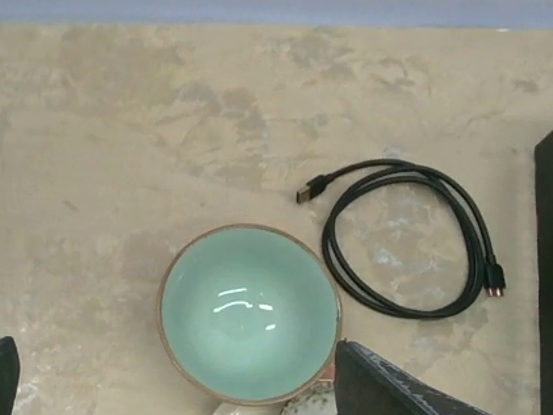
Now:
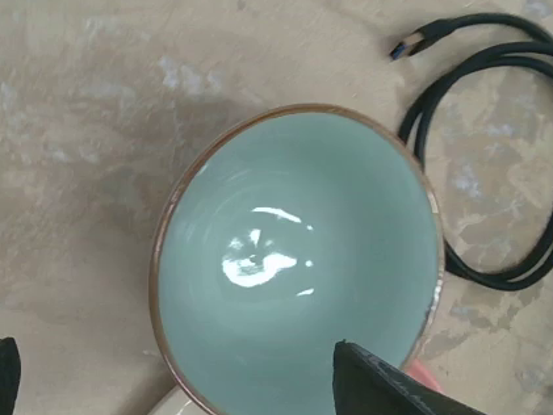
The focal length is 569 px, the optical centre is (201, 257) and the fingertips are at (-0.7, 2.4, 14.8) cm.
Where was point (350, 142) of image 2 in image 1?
[254, 241]
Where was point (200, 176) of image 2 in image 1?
[174, 284]
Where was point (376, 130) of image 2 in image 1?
[265, 230]
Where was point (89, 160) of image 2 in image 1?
[137, 299]
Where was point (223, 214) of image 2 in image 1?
[203, 303]
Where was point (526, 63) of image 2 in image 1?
[396, 180]
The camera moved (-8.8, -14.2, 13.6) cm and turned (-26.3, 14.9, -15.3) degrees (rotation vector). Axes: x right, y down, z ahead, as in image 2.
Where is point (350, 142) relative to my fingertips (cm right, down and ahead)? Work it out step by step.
Match in image 1: (254, 241)
Lens distortion: small
Corrected for the turn = (254, 241) rotated by (26.3, -14.9, 15.3) degrees = (143, -48)
Parallax in x = 143 − 350 = -207 px
Pixels from centre = 143 − 201 = -58 px
Depth = (focal length × move right − pixels from centre × move ahead) ÷ parallax = (569 × (-8.8) − (-58) × 13.6) ÷ (-207) = (-5007.2 − (-788.8)) ÷ (-207) = -4218.4 ÷ (-207) = 20.4 cm
Right of the camera = (x − centre x) × depth ÷ focal length = (350 − 201) × 20.4 ÷ 569 = 5.3 cm
Down from the camera = (y − centre y) × depth ÷ focal length = (142 − 257) × 20.4 ÷ 569 = -4.1 cm
From the fingertips = (right, down, depth) − fingertips = (5.3, -4.1, 20.4) − (-0.7, 2.4, 14.8) = (6.0, -6.5, 5.6) cm
Would closing now pinch that exact spot? no
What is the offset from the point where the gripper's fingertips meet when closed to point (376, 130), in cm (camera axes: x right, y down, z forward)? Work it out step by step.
Match in image 1: (265, 230)
Lens distortion: small
Corrected for the turn = (265, 230) rotated by (26.3, -14.9, 15.3) degrees = (158, -57)
Parallax in x = 158 − 376 = -218 px
Pixels from centre = 158 − 201 = -43 px
Depth = (focal length × move right − pixels from centre × move ahead) ÷ parallax = (569 × (-8.8) − (-43) × 13.6) ÷ (-218) = (-5007.2 − (-584.8)) ÷ (-218) = -4422.4 ÷ (-218) = 20.3 cm
Right of the camera = (x − centre x) × depth ÷ focal length = (376 − 201) × 20.3 ÷ 569 = 6.2 cm
Down from the camera = (y − centre y) × depth ÷ focal length = (130 − 257) × 20.3 ÷ 569 = -4.5 cm
From the fingertips = (right, down, depth) − fingertips = (6.2, -4.5, 20.3) − (-0.7, 2.4, 14.8) = (6.9, -6.9, 5.5) cm
Would closing now pinch that exact spot? no
